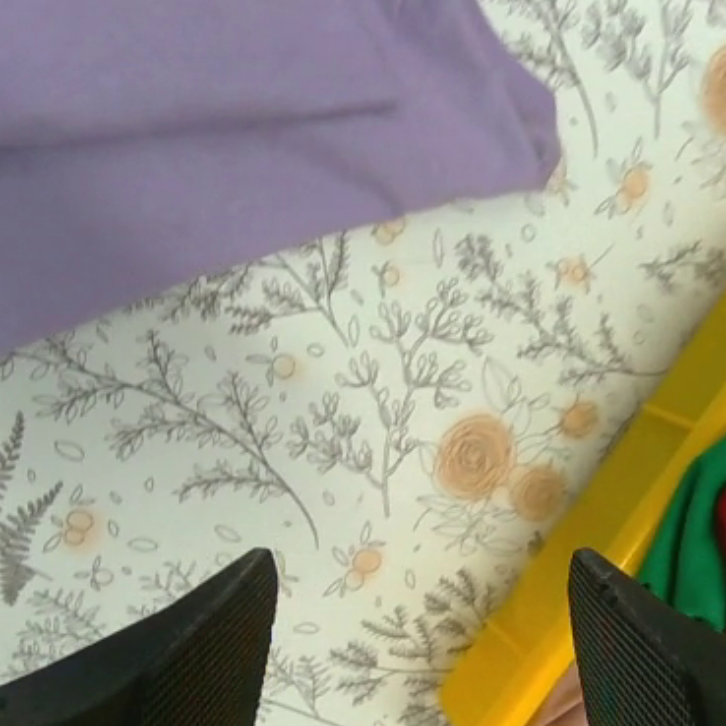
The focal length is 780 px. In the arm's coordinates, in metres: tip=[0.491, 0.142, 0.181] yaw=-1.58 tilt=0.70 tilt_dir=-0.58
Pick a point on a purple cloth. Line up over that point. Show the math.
Purple cloth: pixel (58, 215)
Going straight down, the gripper lands at: (243, 399)
Offset right in the picture ~ -0.057 m
Offset up in the picture ~ 0.066 m
Picture right, in the arm's axes = (cos(yaw), sin(yaw)) = (cos(-1.58), sin(-1.58)) = (-0.009, -1.000)
Picture up, in the arm's axes = (-sin(yaw), cos(yaw)) = (1.000, -0.009)
Move = offset right * picture right + offset up * picture up = -0.057 * (-0.009, -1.000) + 0.066 * (1.000, -0.009) = (0.067, 0.056) m
New position = tip + move = (0.491, 0.142) + (0.067, 0.056) = (0.558, 0.198) m
Distance to move = sqrt(0.067**2 + 0.056**2) = 0.087 m
Lined up to begin with (within 0.02 m)? 0.087 >= 0.02, so no
